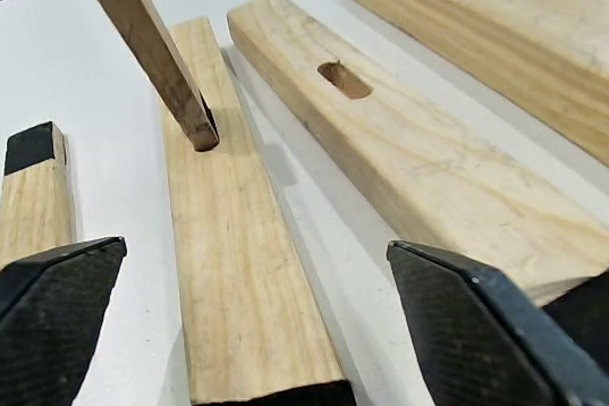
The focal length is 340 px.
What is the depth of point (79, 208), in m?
0.160
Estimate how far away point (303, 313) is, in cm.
9.2
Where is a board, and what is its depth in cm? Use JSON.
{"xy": [441, 185], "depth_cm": 10.8}
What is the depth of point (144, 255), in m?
0.138
